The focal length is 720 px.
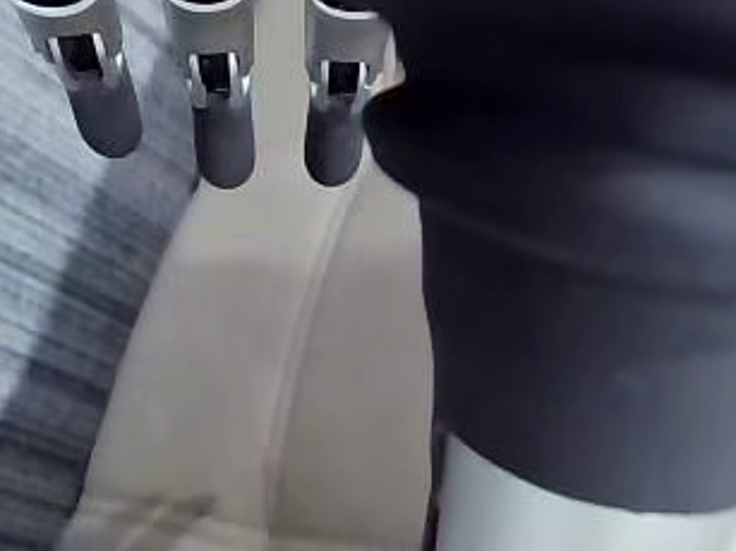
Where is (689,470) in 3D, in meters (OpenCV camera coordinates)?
(0.028, 0.017, 0.064)

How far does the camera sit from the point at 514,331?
2.50 inches

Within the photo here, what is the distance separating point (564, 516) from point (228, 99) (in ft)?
0.44

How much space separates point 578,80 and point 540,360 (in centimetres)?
2.4

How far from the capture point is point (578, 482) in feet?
0.22

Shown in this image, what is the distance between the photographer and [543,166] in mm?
55

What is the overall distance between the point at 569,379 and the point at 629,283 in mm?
11

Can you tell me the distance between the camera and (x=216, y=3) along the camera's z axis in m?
0.15

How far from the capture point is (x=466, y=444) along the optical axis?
73 mm

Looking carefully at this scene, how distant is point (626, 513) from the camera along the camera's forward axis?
2.62 inches

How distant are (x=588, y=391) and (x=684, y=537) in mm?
20

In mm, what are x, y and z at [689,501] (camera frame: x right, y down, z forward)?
(29, 21, 66)

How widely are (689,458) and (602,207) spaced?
1.00 inches

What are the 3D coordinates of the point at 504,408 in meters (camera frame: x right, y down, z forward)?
(0.013, 0.012, 0.068)

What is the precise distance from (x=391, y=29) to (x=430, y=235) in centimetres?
1.9

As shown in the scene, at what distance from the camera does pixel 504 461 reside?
0.07 meters

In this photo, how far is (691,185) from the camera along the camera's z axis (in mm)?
52

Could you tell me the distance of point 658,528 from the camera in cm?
6.7
